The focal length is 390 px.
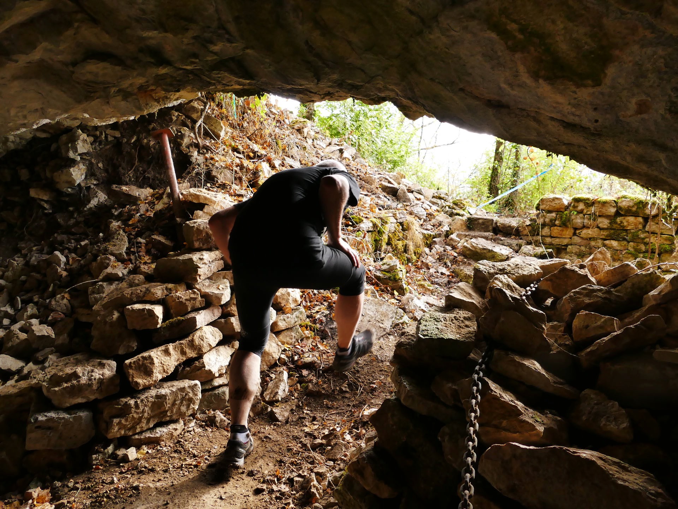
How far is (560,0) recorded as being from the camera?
3.86 ft

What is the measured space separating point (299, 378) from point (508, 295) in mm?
2150

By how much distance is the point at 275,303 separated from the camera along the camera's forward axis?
383cm

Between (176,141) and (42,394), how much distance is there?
9.06 feet

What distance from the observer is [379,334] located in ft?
13.2

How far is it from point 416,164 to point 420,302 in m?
6.35

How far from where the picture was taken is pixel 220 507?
2.24m

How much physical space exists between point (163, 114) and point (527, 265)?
13.4 ft

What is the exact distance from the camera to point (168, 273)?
11.3 feet

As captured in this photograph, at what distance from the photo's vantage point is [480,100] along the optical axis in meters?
1.65

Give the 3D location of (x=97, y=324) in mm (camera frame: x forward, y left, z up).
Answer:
(3062, 1897, -547)

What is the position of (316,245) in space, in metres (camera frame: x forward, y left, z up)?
(2.28, 0.13, 0.05)

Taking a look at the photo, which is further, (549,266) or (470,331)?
(549,266)

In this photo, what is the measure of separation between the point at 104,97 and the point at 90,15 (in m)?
0.57

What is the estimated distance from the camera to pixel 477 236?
7.29 meters

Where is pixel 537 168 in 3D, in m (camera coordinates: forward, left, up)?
(8.91, -4.55, 1.97)

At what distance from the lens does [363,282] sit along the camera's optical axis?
2777 mm

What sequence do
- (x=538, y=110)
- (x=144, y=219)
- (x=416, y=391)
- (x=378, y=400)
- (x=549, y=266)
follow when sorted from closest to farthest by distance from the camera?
(x=538, y=110)
(x=416, y=391)
(x=549, y=266)
(x=378, y=400)
(x=144, y=219)

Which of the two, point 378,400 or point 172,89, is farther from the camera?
point 378,400

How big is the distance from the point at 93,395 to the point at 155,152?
8.73 feet

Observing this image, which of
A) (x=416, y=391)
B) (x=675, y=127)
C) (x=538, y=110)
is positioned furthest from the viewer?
(x=416, y=391)

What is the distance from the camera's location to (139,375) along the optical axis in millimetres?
2875

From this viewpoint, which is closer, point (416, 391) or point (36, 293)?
point (416, 391)
